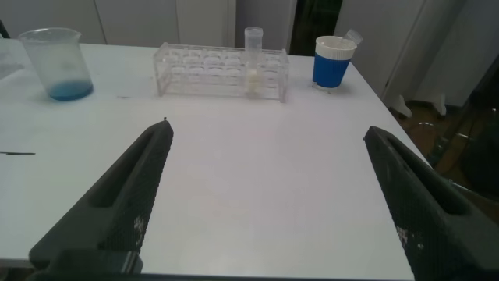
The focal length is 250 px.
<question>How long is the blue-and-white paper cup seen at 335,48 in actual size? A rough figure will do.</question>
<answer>~10 centimeters.</answer>
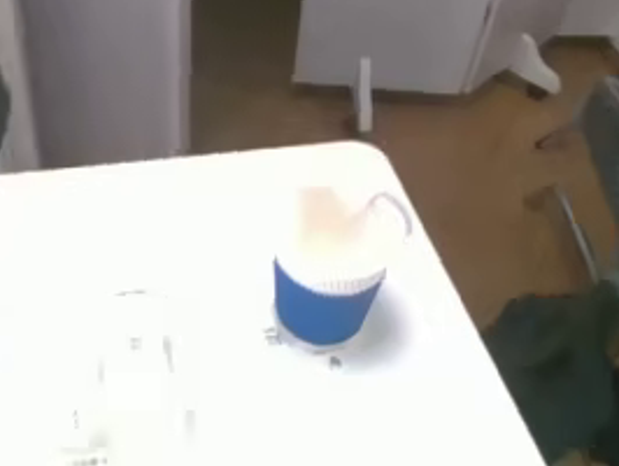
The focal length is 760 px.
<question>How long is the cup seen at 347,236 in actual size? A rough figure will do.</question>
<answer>~9 centimeters.</answer>
